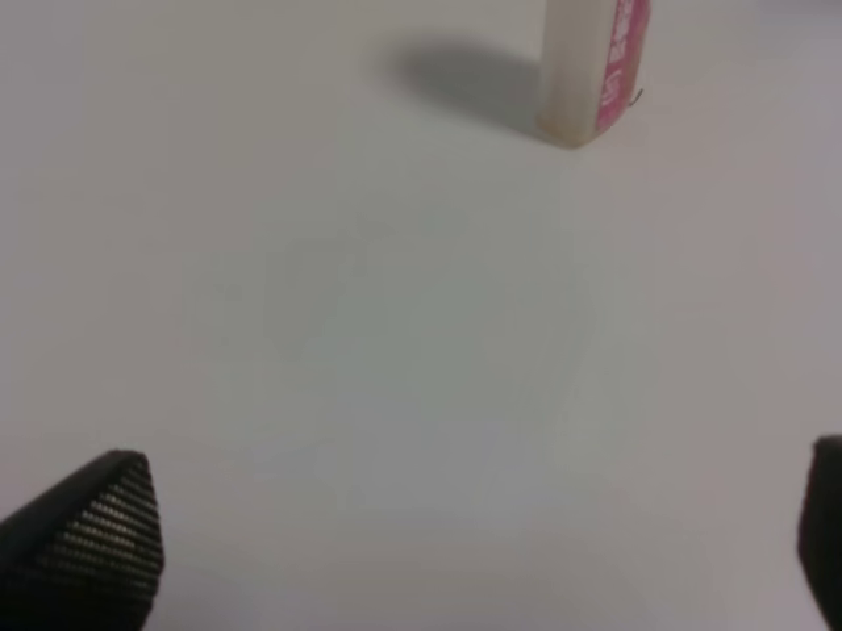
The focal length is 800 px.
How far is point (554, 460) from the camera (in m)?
0.342
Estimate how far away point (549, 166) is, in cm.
46.5
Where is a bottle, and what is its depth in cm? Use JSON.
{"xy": [592, 36], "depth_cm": 41.0}
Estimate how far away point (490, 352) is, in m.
0.381
